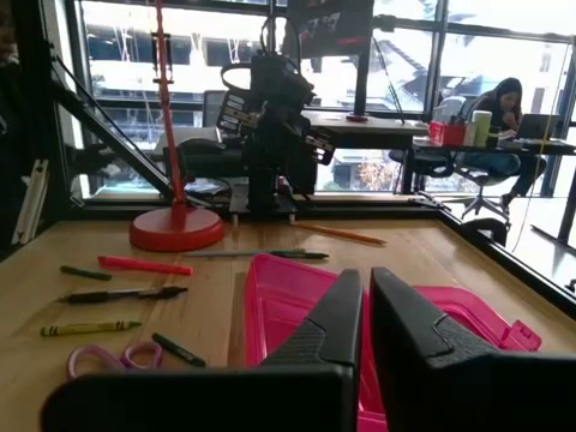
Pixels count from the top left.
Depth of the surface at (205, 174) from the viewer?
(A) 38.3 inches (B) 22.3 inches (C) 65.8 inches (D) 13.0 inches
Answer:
A
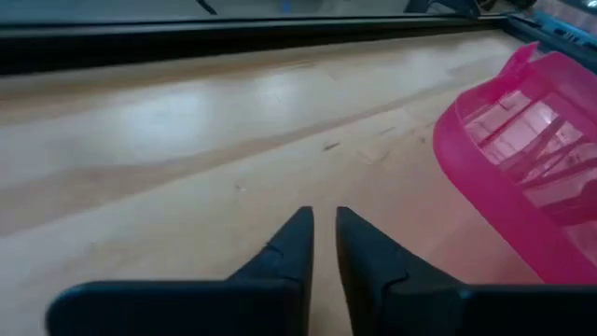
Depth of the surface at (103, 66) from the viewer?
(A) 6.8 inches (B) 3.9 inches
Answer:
A
